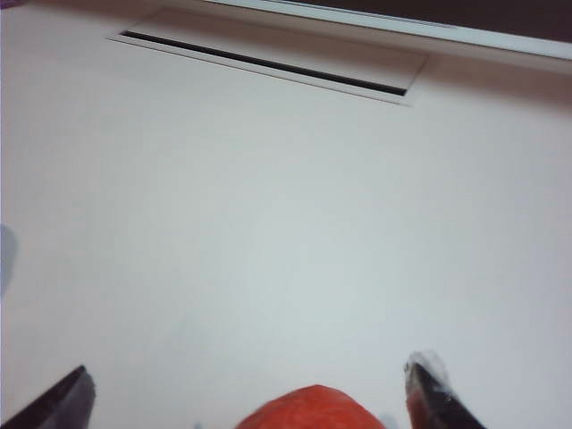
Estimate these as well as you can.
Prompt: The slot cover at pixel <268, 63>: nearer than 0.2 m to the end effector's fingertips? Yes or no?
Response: No

